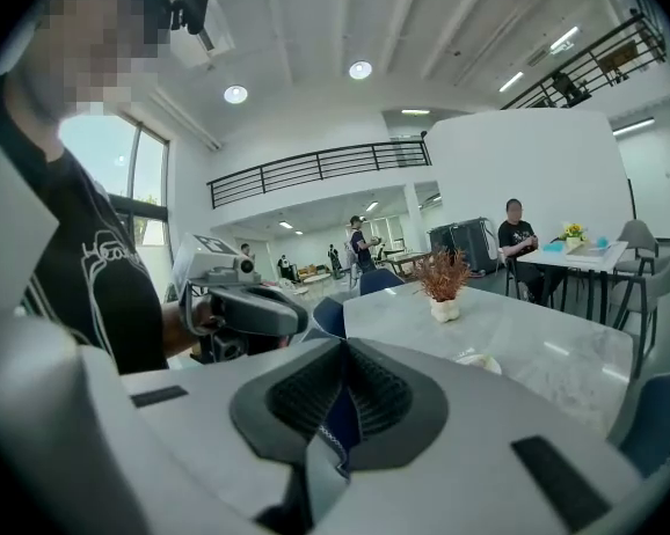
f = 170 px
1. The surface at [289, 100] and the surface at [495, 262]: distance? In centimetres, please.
662
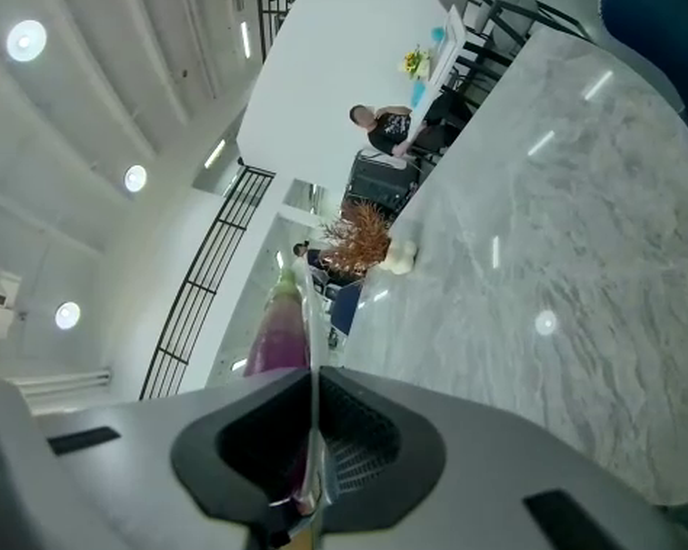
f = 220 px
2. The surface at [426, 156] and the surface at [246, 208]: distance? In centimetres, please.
420
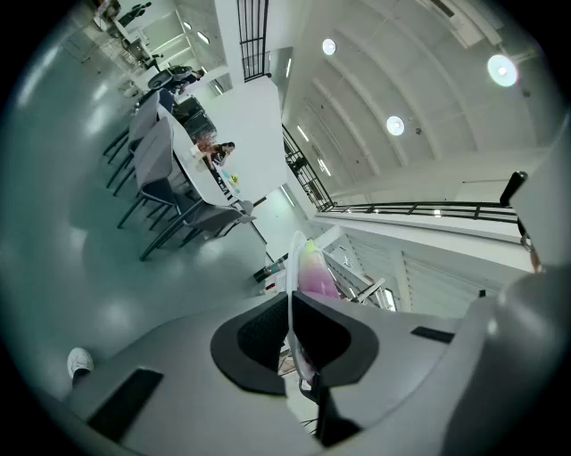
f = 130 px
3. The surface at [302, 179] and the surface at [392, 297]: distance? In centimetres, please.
550
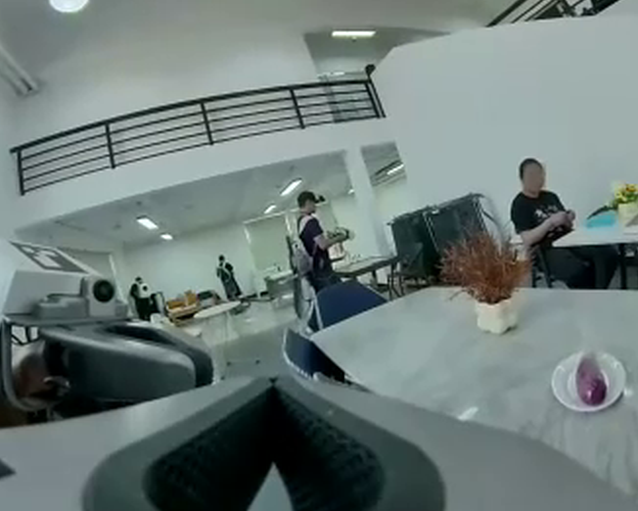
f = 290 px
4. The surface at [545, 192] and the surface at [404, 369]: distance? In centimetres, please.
207
